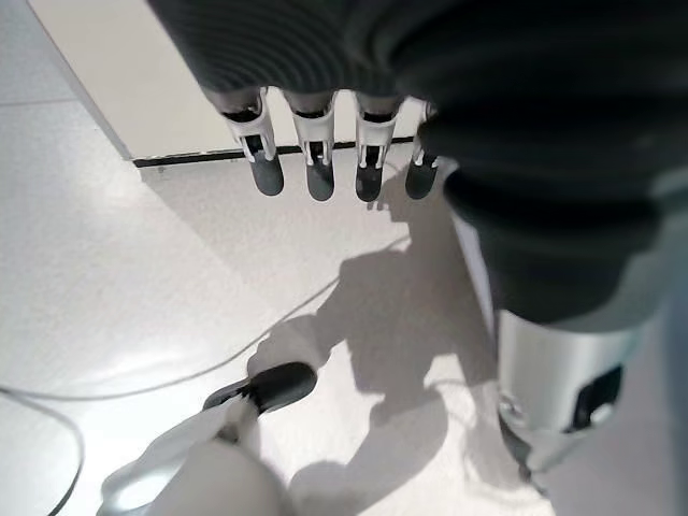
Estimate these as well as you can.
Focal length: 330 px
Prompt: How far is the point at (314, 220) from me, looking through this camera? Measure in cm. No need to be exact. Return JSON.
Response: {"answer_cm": 70}

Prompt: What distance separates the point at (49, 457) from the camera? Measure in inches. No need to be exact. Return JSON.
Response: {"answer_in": 20}

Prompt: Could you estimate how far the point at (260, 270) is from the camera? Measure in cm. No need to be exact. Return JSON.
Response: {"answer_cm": 65}

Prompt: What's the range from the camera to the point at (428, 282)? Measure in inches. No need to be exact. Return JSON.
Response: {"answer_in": 28}

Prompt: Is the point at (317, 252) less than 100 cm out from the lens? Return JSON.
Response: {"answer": true}

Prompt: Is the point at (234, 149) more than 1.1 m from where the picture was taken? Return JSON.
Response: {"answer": false}

